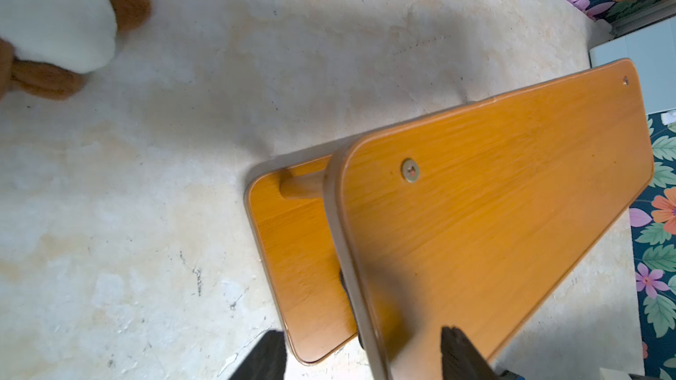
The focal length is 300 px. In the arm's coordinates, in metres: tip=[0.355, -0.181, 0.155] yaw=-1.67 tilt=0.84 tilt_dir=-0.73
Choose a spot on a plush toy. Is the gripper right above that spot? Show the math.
Plush toy: at (41, 17)
Spot straight below the gripper: (369, 342)
Gap right in the image ≈ -0.116 m
Gap up in the image ≈ 0.126 m
Image right, in the arm's axes = (cos(yaw), sin(yaw)) = (cos(-1.67), sin(-1.67)) = (-0.099, -0.995)
Image up, in the arm's axes = (-sin(yaw), cos(yaw)) = (0.995, -0.099)
Move = gap right * image right + gap up * image up = -0.116 * (-0.099, -0.995) + 0.126 * (0.995, -0.099) = (0.137, 0.103) m
Target = tip + move = (0.355, -0.181) + (0.137, 0.103) = (0.492, -0.078) m
Length of the move = sqrt(0.137^2 + 0.103^2) = 0.171 m
Lined up (within 0.02 m)? 0.171 >= 0.02, so no
